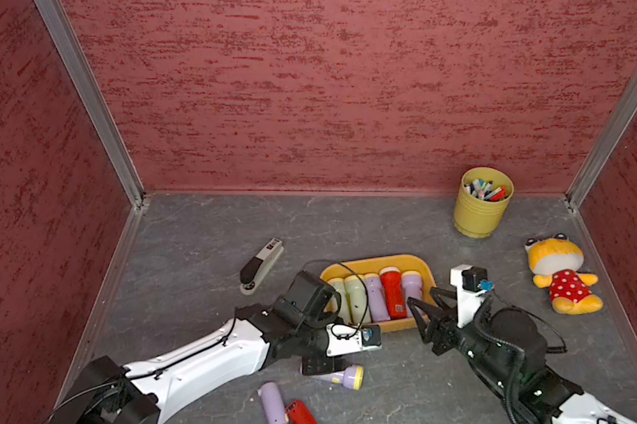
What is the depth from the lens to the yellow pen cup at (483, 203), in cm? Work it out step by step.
Edge pixels: (475, 239), (491, 167)
Actual span ≈ 17.6 cm
Apparent span = √((491 − 475)² + (239 − 167)²) = 74 px
Focal length ≈ 460 px
Depth = focal length × actual span ÷ apparent span = 460 × 17.6 ÷ 74 = 109.4 cm
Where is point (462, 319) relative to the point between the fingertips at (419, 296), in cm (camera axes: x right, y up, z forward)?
5.3, -2.6, -7.8
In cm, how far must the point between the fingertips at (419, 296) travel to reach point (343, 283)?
23.7
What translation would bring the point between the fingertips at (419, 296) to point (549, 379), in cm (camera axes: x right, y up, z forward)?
15.1, -9.4, -16.4
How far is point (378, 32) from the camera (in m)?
0.913
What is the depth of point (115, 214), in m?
1.179
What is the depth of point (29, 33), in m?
0.838
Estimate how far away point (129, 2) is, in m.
0.878
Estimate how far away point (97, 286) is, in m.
1.096
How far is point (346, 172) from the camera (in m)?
1.209
